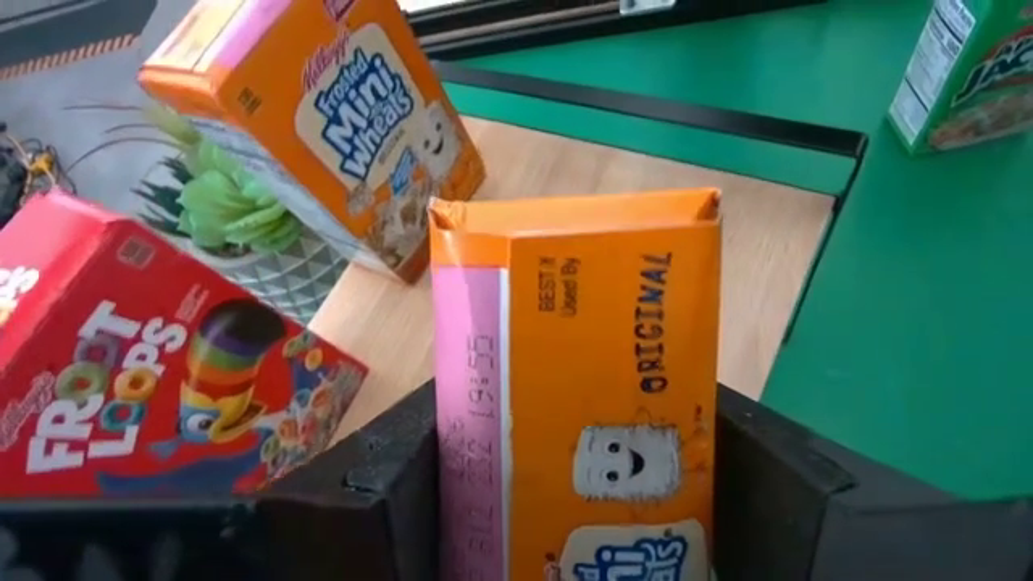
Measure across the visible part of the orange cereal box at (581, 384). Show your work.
True size ≈ 3.8 cm
Endpoints: (436, 384), (715, 384)
Apparent size = 715 - 436 = 279 px
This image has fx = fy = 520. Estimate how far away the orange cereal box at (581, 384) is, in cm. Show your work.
Depth = focal length · true size / apparent size = 520 · 3.8 / 279 = 7.1 cm
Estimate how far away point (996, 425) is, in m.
0.28
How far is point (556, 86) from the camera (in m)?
0.23
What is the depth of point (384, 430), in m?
0.07
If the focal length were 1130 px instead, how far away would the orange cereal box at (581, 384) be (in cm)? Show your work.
Depth = focal length · true size / apparent size = 1130 · 3.8 / 279 = 15.4 cm
